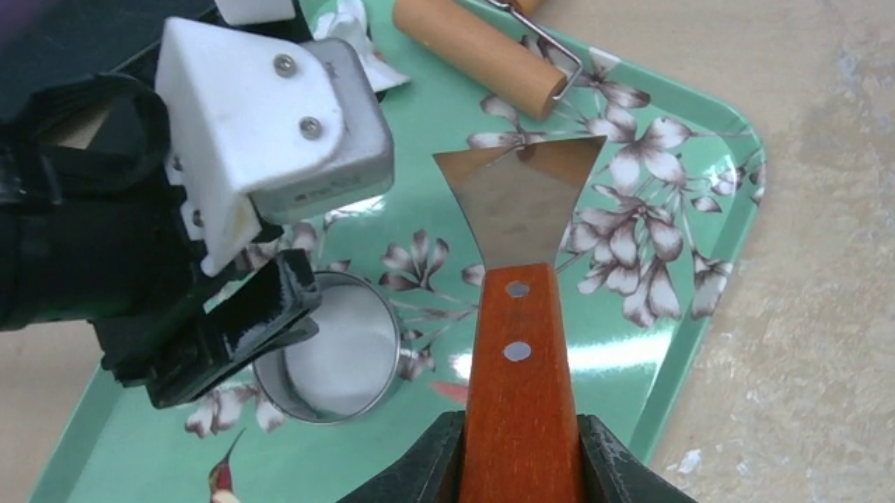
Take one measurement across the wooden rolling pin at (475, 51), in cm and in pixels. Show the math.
Real span ≈ 2.9 cm
Edge pixels: (462, 71), (492, 27)
Apparent span = sqrt((492 - 462)^2 + (71 - 27)^2) = 53 px
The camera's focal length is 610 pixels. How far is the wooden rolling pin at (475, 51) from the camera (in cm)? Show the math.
Distance = focal length * real span / apparent span = 610 * 2.9 / 53 = 33.4 cm
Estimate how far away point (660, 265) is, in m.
0.35
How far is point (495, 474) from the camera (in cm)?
11.7
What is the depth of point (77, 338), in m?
0.37
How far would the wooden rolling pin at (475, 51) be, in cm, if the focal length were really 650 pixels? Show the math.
Distance = focal length * real span / apparent span = 650 * 2.9 / 53 = 35.6 cm
